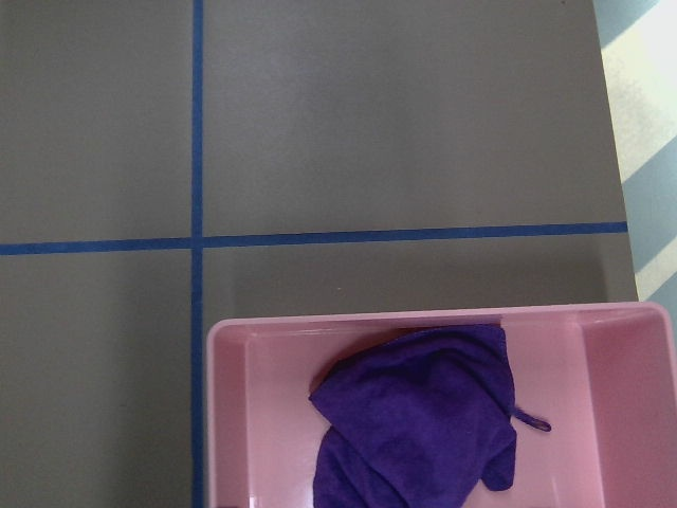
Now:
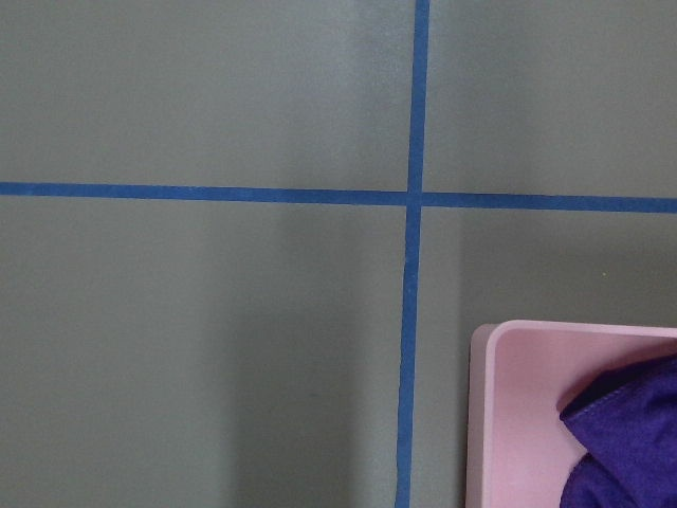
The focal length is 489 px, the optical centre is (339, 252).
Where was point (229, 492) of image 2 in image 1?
[129, 489]
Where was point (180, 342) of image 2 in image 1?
[80, 375]
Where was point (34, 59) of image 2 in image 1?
out of view
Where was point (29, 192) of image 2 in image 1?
out of view
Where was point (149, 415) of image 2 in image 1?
[59, 438]
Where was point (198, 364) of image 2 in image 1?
[97, 391]
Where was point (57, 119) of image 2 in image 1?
out of view
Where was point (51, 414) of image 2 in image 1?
out of view
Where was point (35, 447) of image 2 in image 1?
out of view
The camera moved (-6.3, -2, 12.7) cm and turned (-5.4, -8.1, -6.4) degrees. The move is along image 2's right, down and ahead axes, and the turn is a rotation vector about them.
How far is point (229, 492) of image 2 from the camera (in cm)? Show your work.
Same point in image 1: (129, 489)
Lens distortion: small
With the camera's turn undone = (129, 489) rotated by (5.4, 8.1, 6.4) degrees = (193, 406)
Shift in y = 406 - 492 = -86 px
Pixels from centre = 406 - 252 = 154 px
Depth = (focal length * move down - pixels from centre * move ahead) / shift = (489 * (-2) - 154 * 12.7) / (-86) = (-978 - 1955.8) / (-86) = -2933.8 / (-86) = 34.1 cm
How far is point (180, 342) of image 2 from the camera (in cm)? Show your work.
Same point in image 1: (80, 375)
Lens distortion: small
With the camera's turn undone = (80, 375) rotated by (5.4, 8.1, 6.4) degrees = (158, 298)
Shift in y = 298 - 342 = -44 px
Pixels from centre = 298 - 252 = 46 px
Depth = (focal length * move down - pixels from centre * move ahead) / shift = (489 * (-2) - 46 * 12.7) / (-44) = (-978 - 584.2) / (-44) = -1562.2 / (-44) = 35.5 cm
